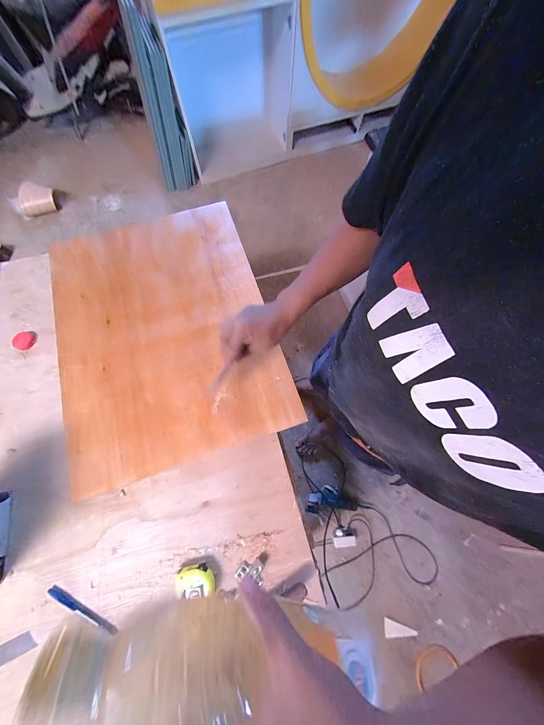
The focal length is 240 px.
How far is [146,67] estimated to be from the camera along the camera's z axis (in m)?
1.491

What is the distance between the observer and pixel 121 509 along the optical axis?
0.494 meters

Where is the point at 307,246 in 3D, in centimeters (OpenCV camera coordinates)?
(28.6, -92.7, 191.4)

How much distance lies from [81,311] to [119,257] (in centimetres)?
18.3

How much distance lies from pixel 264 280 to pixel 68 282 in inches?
44.74

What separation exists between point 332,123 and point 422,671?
319.8 cm

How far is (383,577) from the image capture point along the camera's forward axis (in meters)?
1.193

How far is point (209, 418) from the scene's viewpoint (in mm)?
537

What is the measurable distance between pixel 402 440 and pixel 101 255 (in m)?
0.825

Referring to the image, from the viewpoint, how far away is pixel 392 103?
1.767m

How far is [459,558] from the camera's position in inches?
46.72

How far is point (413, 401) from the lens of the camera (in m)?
0.240

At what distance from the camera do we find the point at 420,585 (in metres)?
1.175

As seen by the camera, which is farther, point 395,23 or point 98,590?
point 395,23

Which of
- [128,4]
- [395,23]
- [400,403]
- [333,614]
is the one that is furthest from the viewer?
[395,23]

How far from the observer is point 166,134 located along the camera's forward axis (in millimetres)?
1772

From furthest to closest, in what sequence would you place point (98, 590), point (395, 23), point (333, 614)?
point (395, 23) > point (333, 614) > point (98, 590)

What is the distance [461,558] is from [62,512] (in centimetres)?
167.1

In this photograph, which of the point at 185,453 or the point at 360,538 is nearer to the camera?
the point at 185,453

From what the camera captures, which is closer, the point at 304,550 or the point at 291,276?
the point at 304,550

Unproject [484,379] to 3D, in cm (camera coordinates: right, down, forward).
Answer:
(15.3, 1.2, 17.2)

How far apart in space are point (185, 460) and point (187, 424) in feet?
0.249

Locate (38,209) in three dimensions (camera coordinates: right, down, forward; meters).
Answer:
(-1.810, -1.181, 1.852)
